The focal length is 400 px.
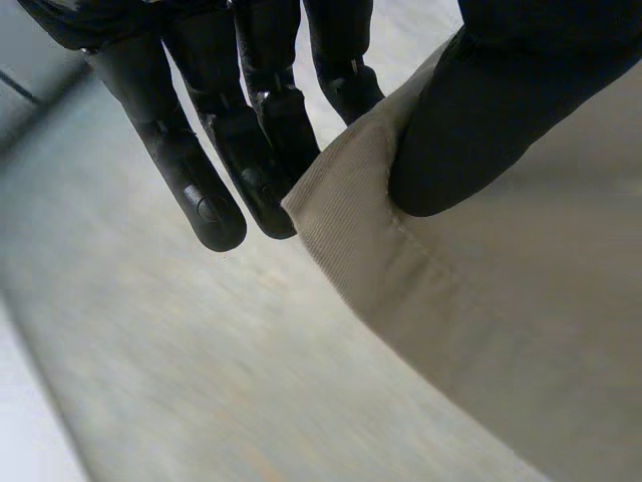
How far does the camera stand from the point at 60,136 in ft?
3.47

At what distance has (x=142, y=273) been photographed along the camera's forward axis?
767 mm

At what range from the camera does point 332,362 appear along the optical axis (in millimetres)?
577

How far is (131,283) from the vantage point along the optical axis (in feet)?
2.51

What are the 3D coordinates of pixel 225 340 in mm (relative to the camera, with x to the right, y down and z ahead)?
(-159, 159, 648)

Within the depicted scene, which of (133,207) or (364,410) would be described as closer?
(364,410)

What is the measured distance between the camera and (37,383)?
74.2 cm

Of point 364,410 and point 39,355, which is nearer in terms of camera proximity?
point 364,410

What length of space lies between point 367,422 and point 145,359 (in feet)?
1.32

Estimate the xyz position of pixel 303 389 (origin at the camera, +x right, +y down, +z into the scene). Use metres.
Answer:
(-0.027, 0.211, 0.574)

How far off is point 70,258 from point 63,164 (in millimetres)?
301

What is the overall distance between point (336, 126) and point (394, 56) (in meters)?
0.19

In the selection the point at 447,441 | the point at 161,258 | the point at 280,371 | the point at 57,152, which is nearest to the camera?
the point at 447,441

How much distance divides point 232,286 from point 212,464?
27.4 cm

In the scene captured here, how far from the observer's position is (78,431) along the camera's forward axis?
2.202ft

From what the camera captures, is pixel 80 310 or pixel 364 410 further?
pixel 80 310

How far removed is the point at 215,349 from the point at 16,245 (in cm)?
64.4

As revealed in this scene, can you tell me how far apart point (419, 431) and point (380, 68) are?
0.66 meters

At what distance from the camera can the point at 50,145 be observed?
105.4 centimetres

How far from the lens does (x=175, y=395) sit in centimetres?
63.8

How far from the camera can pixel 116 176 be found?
915mm

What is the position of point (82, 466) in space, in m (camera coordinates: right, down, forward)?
(-0.394, 0.366, 0.643)

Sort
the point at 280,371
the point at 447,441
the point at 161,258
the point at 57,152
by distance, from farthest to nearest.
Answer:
the point at 57,152
the point at 161,258
the point at 280,371
the point at 447,441
